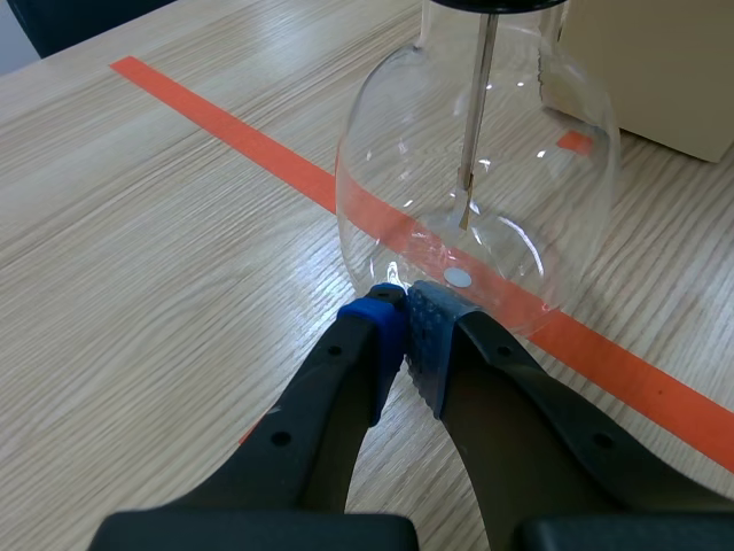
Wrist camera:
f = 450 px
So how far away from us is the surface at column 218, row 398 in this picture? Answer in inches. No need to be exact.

7 in

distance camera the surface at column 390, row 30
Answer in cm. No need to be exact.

34 cm

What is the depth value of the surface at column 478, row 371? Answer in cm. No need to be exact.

9 cm

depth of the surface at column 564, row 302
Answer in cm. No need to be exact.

19 cm

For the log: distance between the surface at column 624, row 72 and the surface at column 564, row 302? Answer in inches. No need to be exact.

5 in

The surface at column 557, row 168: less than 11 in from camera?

yes

